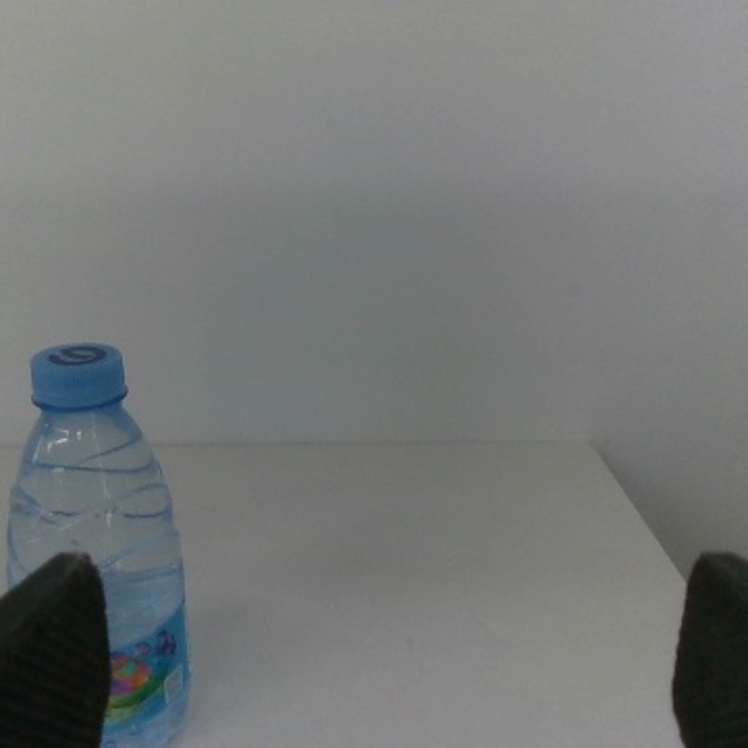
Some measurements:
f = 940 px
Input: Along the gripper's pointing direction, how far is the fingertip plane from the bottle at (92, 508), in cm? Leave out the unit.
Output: 19
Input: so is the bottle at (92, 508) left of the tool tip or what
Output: Yes
